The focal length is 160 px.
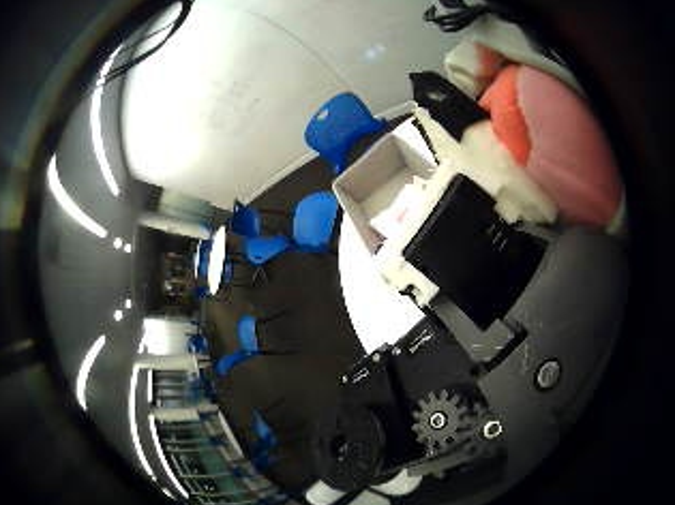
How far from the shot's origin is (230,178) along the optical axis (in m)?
2.582

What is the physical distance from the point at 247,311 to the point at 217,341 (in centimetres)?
250.5

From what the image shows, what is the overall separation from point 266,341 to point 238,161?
292.3 centimetres

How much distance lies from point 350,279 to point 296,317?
5.209 feet

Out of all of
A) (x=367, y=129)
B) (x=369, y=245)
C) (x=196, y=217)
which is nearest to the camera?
(x=369, y=245)

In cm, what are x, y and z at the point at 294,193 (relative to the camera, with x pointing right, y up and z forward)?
(-66.8, 92.1, 239.1)

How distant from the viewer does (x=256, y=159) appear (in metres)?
2.204

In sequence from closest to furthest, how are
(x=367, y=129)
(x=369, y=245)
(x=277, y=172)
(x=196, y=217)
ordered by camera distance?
1. (x=369, y=245)
2. (x=367, y=129)
3. (x=277, y=172)
4. (x=196, y=217)

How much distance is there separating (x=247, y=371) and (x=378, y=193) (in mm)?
3635

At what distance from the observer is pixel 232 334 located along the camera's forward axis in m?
2.942

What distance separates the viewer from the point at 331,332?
5.072 ft

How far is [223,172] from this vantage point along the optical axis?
236.6 cm

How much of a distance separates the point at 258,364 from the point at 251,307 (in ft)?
3.341

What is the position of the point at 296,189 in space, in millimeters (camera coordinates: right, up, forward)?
(-634, 987, 2381)

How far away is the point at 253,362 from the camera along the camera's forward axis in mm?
2287

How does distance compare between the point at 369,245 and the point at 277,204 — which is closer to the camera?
the point at 369,245

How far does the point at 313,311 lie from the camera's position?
1729 mm

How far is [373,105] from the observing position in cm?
139.0

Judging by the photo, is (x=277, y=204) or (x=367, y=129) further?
(x=277, y=204)

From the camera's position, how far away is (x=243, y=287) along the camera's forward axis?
288.2 centimetres

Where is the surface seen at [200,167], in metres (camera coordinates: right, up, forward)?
(-2.459, 1.515, 2.095)

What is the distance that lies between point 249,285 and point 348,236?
2.644 m

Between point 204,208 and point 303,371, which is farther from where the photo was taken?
point 204,208
